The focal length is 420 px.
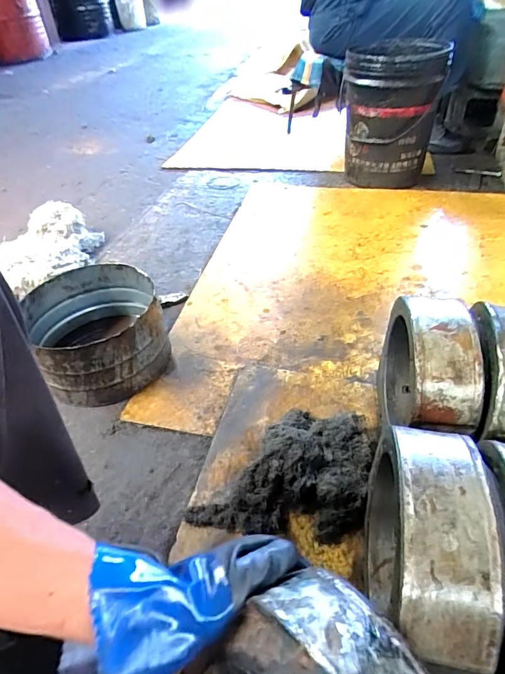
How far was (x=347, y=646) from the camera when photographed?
303 mm

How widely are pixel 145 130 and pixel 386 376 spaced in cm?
187.3

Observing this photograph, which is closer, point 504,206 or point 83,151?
point 504,206

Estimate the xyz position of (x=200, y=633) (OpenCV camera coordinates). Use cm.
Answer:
(-4.0, 22.8, 32.6)

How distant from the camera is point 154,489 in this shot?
65.8cm

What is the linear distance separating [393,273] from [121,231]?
2.756ft

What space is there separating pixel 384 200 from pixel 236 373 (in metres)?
0.840

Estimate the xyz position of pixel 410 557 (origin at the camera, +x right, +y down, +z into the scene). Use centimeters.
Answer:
(13.0, 18.1, 34.8)

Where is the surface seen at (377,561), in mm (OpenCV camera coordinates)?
(151, 271, 513)

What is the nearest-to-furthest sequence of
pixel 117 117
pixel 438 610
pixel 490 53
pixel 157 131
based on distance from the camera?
pixel 438 610
pixel 490 53
pixel 157 131
pixel 117 117

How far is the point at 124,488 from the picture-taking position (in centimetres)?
66.1

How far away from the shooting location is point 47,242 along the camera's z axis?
1.129 m

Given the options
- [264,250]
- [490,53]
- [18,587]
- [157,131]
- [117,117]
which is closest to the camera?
[18,587]

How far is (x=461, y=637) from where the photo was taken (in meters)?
0.334

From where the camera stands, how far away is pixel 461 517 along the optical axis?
0.360 m

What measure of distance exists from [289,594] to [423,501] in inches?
5.44

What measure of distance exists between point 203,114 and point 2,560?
2413mm

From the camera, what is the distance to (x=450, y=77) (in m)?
1.587

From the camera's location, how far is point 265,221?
130.1 cm

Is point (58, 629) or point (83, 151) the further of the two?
point (83, 151)

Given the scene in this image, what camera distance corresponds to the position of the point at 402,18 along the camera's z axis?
143.9 centimetres

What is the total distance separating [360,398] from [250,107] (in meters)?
1.969

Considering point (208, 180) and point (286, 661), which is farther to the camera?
point (208, 180)
